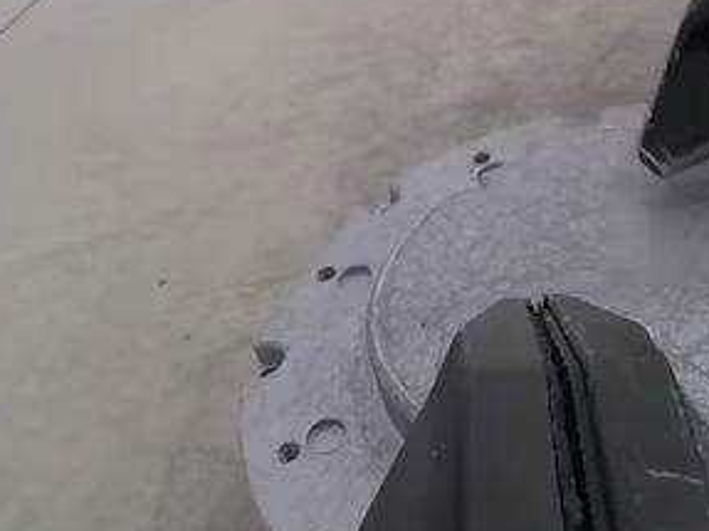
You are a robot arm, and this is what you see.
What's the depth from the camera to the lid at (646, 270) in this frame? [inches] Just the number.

4.5

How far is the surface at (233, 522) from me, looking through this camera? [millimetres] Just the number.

137

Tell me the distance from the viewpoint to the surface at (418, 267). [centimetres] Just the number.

12.6

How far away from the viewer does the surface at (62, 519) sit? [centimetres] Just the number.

14.4

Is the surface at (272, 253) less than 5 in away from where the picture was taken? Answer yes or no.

no

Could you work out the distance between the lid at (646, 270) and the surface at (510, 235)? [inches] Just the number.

0.7

